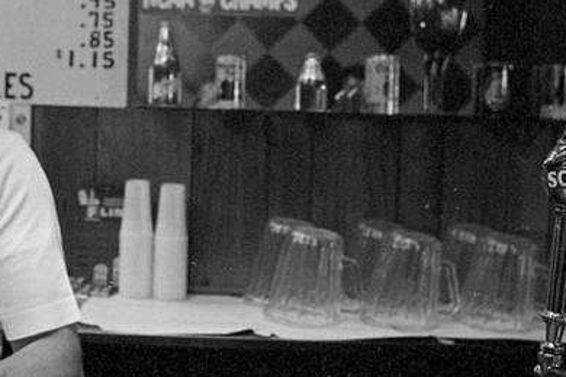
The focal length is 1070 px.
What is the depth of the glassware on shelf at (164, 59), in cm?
303.9
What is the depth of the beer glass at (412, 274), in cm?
289.1
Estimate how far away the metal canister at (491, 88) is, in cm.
299.2
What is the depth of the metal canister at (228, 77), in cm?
302.9
